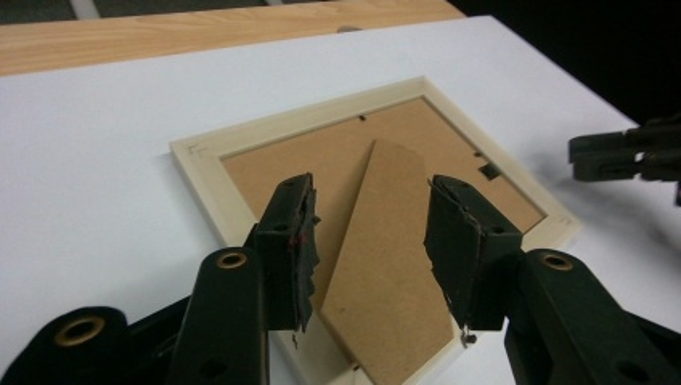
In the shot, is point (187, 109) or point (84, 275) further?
point (187, 109)

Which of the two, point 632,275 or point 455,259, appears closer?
point 455,259

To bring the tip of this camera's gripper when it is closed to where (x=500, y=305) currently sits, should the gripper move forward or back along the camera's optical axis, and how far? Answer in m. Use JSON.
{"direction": "back", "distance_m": 0.034}

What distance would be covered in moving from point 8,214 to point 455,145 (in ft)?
1.03

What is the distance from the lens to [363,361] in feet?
0.44

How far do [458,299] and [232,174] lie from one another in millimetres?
180

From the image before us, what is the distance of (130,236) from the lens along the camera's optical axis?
20.5 cm

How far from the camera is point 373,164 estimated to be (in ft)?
0.81

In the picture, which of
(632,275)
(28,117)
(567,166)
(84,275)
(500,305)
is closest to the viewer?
(500,305)

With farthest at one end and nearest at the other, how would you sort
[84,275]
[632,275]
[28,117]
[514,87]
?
[514,87], [632,275], [28,117], [84,275]

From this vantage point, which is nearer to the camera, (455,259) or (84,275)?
(455,259)

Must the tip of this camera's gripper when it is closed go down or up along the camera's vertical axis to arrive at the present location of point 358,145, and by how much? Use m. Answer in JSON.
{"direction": "up", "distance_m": 0.045}

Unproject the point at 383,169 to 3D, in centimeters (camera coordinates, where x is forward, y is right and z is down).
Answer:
(24.6, 3.0, -1.7)

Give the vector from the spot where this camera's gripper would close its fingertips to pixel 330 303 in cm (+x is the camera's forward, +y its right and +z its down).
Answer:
(3.4, -1.4, 4.0)

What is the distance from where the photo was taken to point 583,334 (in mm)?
53

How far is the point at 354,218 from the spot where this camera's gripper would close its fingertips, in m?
0.08

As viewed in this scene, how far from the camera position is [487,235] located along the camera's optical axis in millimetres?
75

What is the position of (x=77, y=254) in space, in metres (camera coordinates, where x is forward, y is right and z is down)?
(0.192, -0.146, 0.034)

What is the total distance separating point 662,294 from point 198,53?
17.74 inches

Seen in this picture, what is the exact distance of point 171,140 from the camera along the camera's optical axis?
0.833ft

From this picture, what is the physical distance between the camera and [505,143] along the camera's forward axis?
35.5 cm

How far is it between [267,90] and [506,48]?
0.37 meters

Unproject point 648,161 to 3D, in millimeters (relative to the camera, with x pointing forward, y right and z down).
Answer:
(254, 226, -23)

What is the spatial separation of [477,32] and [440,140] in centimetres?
29.3

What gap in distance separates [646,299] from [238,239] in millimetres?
319

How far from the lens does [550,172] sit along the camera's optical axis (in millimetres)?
346

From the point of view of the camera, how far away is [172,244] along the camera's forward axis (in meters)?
0.21
